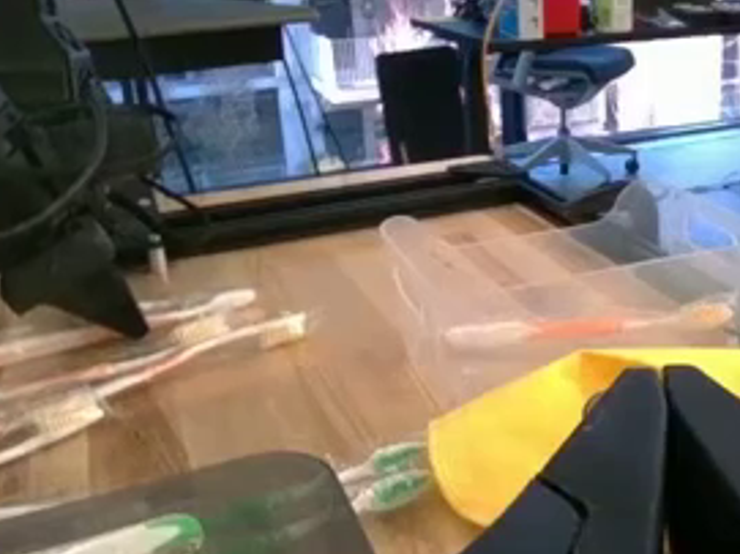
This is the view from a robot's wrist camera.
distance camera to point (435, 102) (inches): 128
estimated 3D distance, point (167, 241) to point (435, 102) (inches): 102
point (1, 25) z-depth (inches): 26
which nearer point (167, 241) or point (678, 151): point (167, 241)
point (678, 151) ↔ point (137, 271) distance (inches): 149
